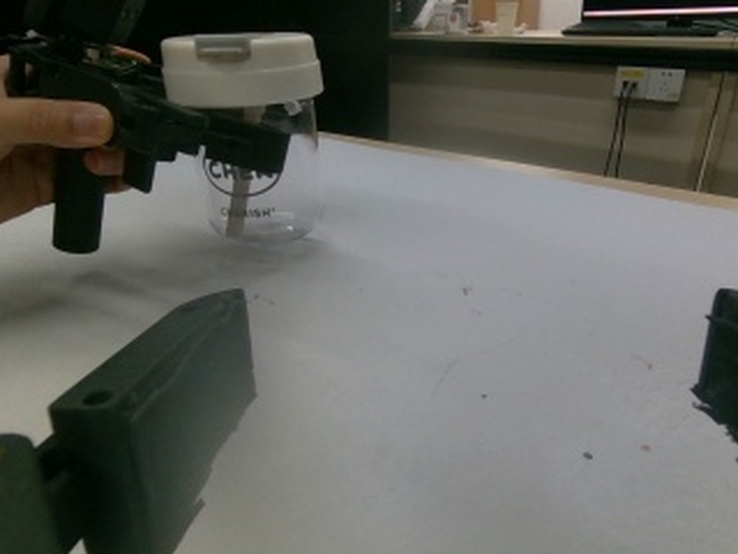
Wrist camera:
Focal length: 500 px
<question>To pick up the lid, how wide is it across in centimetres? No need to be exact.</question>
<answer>roughly 3 cm</answer>
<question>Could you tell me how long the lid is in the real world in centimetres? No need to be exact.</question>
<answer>roughly 8 cm</answer>
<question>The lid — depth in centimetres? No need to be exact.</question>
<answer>roughly 24 cm</answer>
